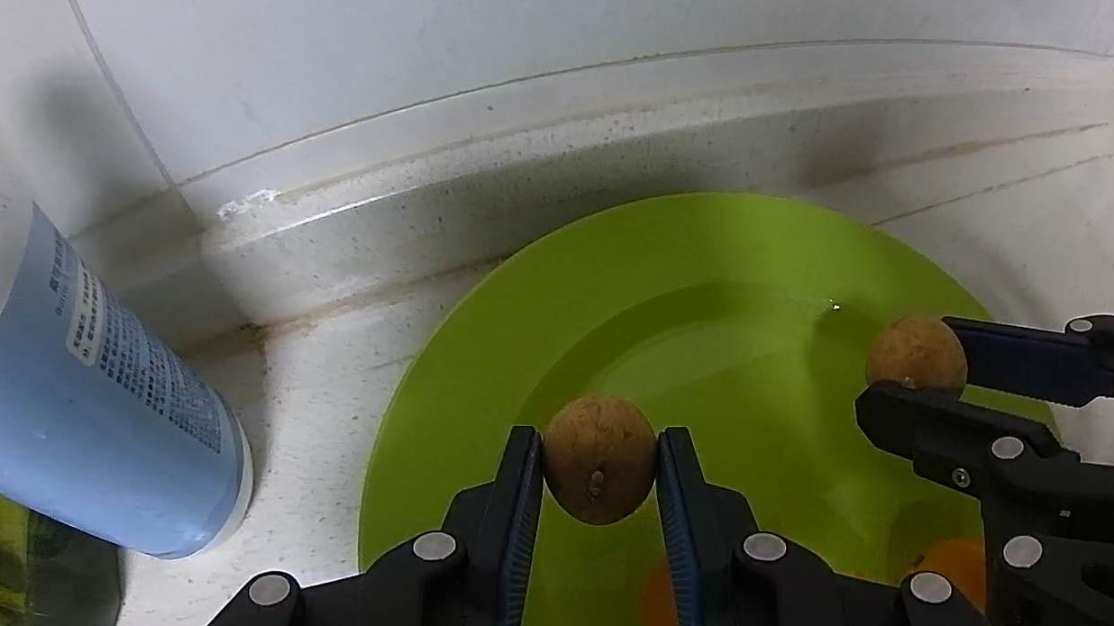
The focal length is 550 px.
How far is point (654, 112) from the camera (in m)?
0.17
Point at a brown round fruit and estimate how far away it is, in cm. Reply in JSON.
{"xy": [597, 440], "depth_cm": 10.9}
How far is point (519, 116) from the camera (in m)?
0.16
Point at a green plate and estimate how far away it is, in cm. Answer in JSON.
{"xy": [737, 314], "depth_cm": 17.6}
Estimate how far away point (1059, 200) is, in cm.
23.7
